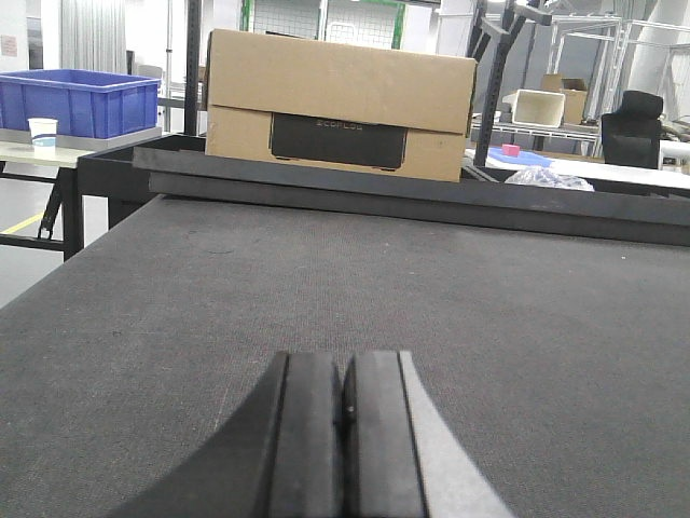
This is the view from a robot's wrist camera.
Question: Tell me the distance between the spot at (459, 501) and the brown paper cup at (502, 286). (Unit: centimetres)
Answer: Brown paper cup not visible

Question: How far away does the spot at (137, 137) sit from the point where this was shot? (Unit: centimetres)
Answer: 164 centimeters

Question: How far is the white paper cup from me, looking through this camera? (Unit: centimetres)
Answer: 137 centimeters

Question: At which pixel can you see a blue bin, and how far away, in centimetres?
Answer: (81, 103), 143 centimeters

